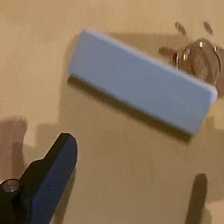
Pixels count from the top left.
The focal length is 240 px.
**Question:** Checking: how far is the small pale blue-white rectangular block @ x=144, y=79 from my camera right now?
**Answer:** 13.7 cm

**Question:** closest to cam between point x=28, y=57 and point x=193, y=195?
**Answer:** Point x=193, y=195

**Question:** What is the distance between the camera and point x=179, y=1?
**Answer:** 17.9 cm

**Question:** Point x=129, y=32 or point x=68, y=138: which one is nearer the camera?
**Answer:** Point x=68, y=138

